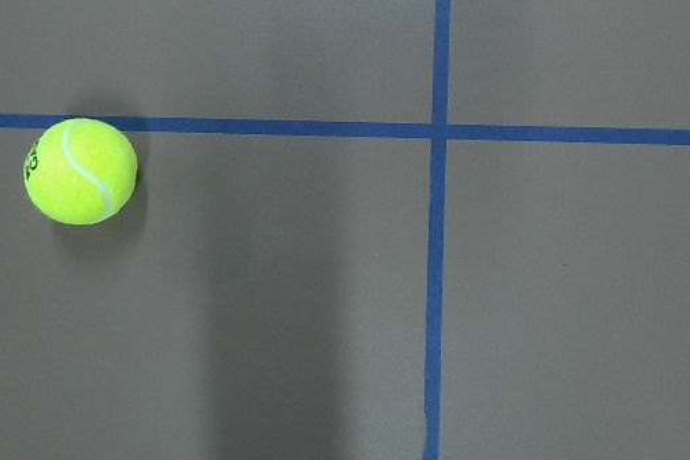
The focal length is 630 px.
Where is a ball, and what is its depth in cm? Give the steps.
Position in the image: (81, 170)
Edges: (81, 118), (81, 225)
Size in pixels = 225 - 118 = 107 px
True size ~ 6.6 cm
Depth = focal length * true size / size in pixels = 630 * 6.6 / 107 = 38.9 cm
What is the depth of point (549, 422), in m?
0.398
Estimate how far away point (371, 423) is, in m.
0.409
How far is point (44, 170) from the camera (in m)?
0.377
